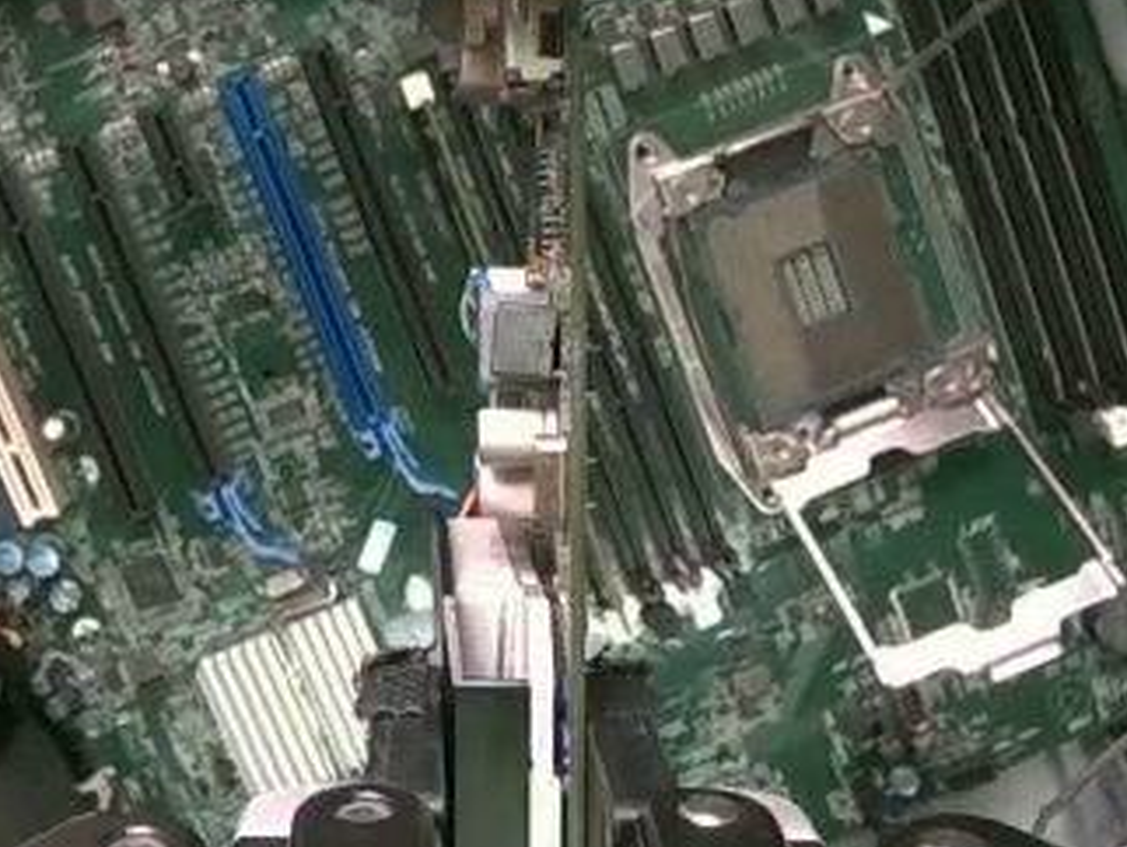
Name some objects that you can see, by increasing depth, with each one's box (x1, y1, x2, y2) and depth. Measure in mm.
black RAM slot: [301, 46, 458, 388]; 325 mm
black RAM slot: [136, 105, 206, 210]; 327 mm
blue PCIe slot: [220, 70, 455, 508]; 334 mm
black RAM slot: [60, 144, 231, 483]; 334 mm
silver heatsink: [196, 598, 378, 794]; 343 mm
black RAM slot: [581, 196, 728, 567]; 344 mm

